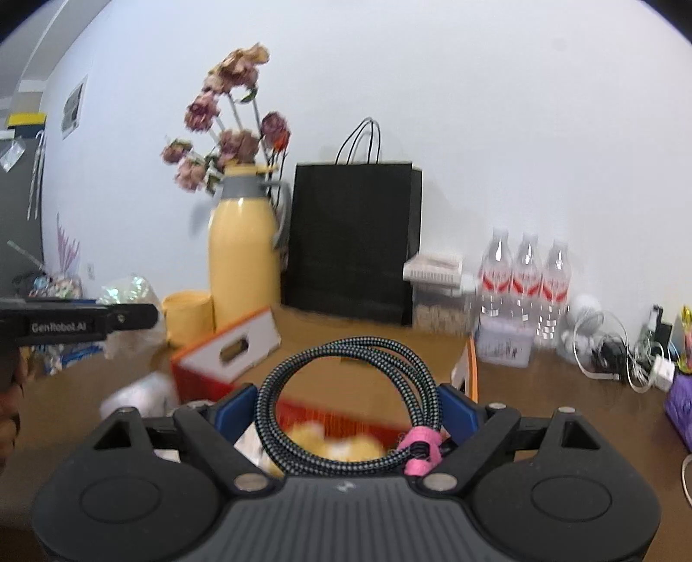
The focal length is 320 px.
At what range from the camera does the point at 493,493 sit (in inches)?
1.93

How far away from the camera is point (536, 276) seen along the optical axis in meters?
0.542

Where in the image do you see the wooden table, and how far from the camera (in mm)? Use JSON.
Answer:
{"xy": [540, 389], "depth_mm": 434}

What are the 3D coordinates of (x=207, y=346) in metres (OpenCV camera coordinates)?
(-0.181, 0.044, 0.392)

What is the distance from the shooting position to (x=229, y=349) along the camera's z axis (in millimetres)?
445

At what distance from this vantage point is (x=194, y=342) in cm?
53.4

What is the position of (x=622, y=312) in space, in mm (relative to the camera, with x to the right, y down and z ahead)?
(602, 1, 509)

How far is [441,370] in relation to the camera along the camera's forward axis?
46.6cm

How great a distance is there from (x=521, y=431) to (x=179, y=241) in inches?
43.35

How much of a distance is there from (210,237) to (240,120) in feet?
1.413

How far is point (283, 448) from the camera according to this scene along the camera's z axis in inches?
4.36

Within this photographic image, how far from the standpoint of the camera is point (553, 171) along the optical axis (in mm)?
504

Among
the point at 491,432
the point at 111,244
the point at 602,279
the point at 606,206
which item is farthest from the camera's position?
the point at 111,244

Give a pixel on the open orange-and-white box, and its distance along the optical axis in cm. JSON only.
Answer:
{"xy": [229, 350], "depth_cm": 44.3}

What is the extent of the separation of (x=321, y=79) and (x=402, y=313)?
0.592 m

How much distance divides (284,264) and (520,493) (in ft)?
2.197

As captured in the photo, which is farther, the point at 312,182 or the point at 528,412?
the point at 312,182

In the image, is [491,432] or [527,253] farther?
[527,253]

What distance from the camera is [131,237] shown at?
1074mm

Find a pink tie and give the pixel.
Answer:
(434,448)
